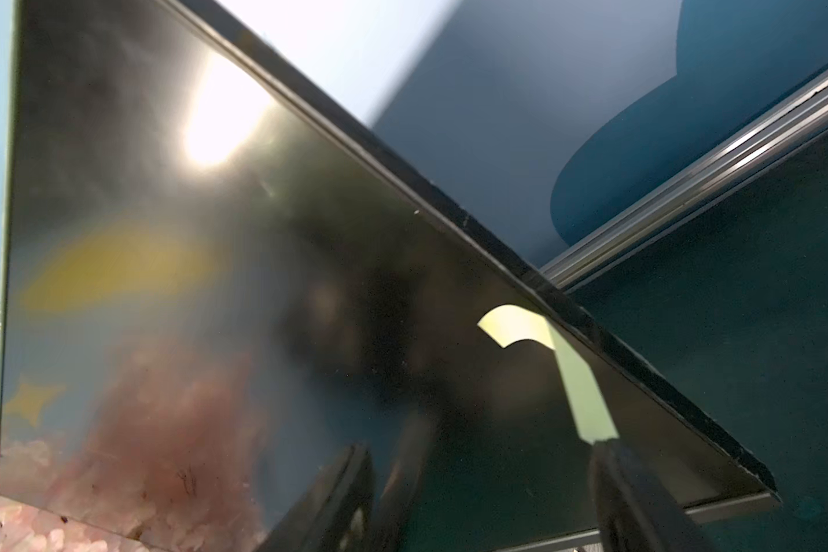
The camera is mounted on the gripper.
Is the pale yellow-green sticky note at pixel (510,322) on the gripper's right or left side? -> Right.
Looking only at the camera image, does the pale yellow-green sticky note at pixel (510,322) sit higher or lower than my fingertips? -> Higher.
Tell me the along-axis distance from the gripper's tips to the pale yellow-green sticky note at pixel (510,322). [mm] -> About 57 millimetres.
